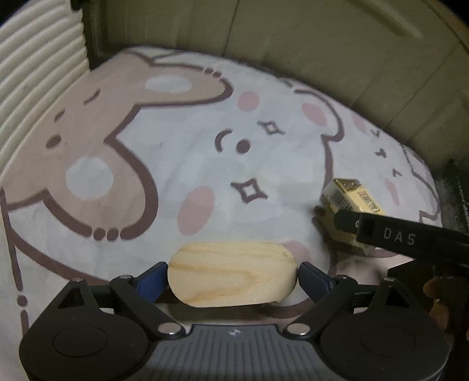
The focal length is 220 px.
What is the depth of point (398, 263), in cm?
22.9
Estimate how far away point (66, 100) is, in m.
0.221
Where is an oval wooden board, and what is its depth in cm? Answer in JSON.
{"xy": [232, 274], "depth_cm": 12.9}
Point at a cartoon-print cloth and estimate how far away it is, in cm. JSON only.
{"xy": [176, 164], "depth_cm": 20.8}
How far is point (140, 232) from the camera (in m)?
0.175
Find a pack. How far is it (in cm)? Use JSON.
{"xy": [349, 199], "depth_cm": 17.9}
